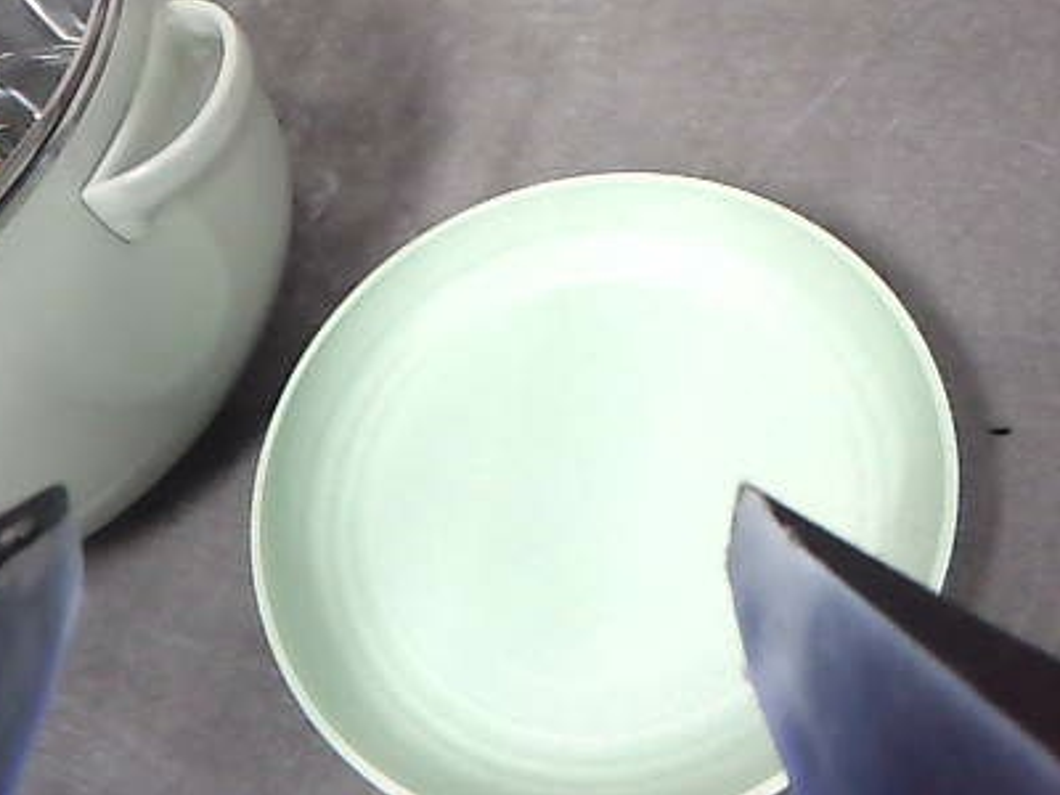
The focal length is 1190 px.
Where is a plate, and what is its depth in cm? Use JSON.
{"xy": [597, 502], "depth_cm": 35.2}
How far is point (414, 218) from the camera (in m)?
0.441
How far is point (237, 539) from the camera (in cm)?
39.6
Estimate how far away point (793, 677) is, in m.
0.112
